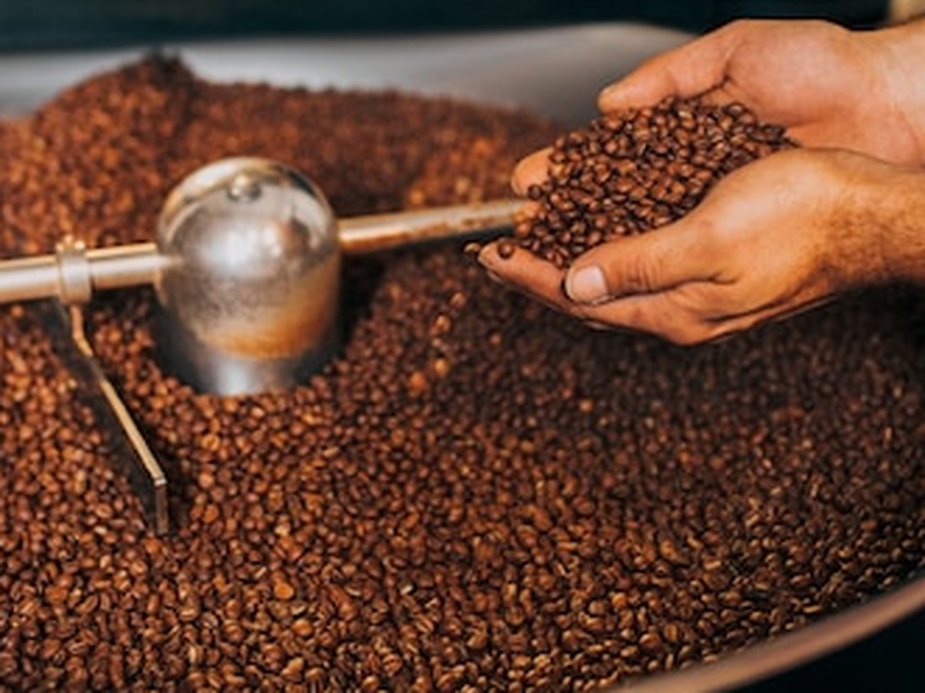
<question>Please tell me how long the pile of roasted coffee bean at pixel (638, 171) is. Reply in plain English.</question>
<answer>Approximately 13 centimetres.</answer>
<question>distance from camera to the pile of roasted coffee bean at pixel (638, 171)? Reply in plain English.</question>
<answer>About 112 centimetres.</answer>
